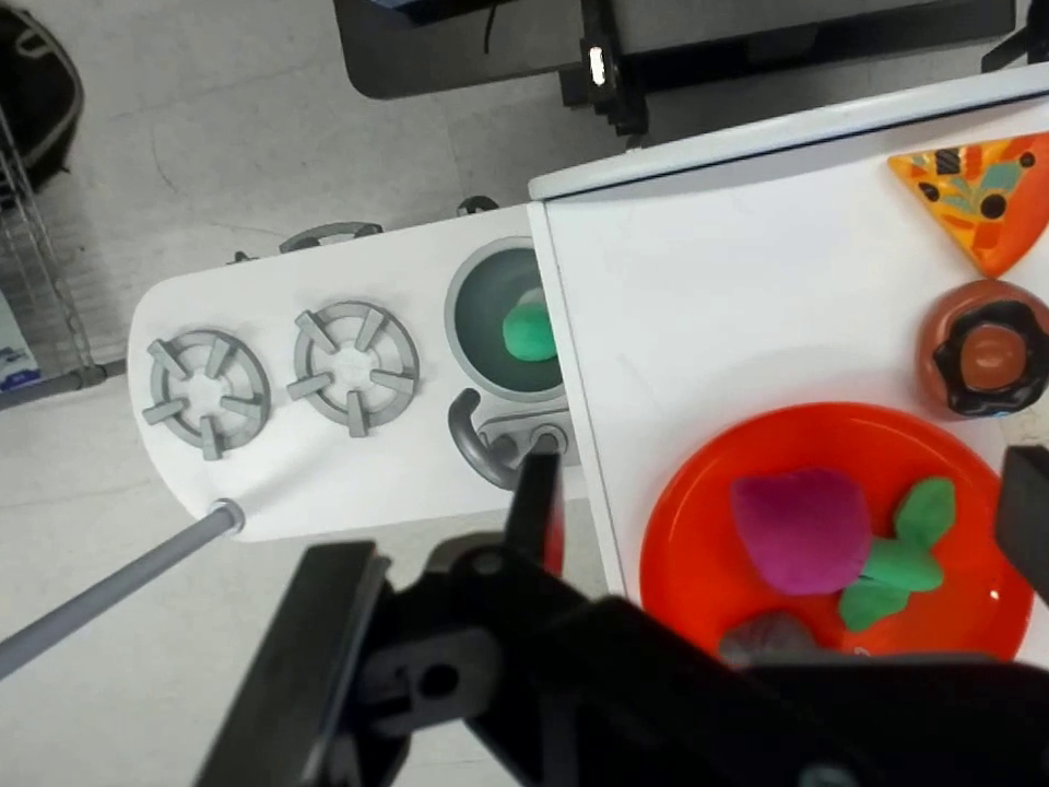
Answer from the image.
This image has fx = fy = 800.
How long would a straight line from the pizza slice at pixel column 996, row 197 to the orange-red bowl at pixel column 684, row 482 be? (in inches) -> Straight line: 7.3 in.
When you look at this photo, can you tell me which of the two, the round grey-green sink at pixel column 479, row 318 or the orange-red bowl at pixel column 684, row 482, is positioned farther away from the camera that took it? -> The round grey-green sink.
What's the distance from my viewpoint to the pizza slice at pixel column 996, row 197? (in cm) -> Depth: 33.5 cm.
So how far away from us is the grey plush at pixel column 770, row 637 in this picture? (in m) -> Close to 0.379 m.
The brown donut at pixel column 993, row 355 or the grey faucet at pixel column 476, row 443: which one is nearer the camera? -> The brown donut.
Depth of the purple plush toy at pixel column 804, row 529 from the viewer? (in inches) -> It's about 14.0 in away.
